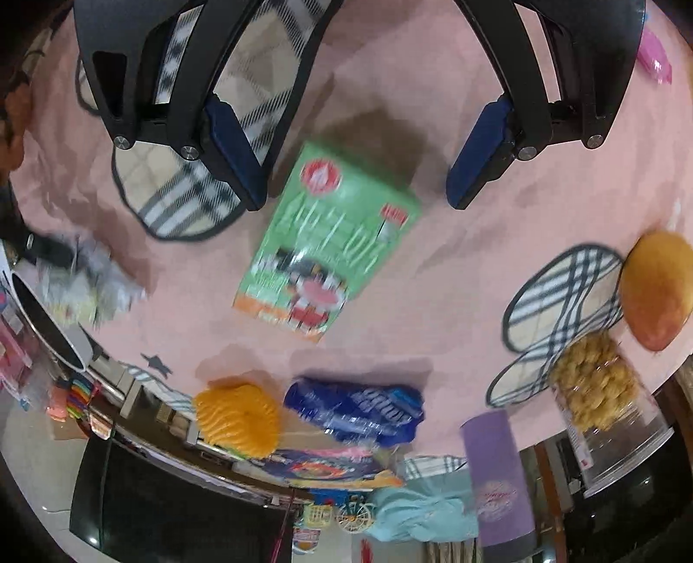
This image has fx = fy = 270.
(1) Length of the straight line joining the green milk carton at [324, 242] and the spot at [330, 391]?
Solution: 129 millimetres
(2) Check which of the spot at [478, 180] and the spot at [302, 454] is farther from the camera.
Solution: the spot at [302, 454]
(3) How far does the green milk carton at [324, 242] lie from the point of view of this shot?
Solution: 101 millimetres
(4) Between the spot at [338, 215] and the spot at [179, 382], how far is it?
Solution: 268 millimetres
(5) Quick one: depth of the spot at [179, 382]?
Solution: 228 millimetres
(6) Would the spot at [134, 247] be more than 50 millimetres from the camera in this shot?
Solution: yep
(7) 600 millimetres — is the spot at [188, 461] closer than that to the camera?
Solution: nope
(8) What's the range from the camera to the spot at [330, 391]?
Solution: 185 millimetres
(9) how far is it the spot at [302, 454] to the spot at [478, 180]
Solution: 261 millimetres
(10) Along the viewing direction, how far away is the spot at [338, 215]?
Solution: 95 millimetres
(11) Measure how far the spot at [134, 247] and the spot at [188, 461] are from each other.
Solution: 1314 millimetres
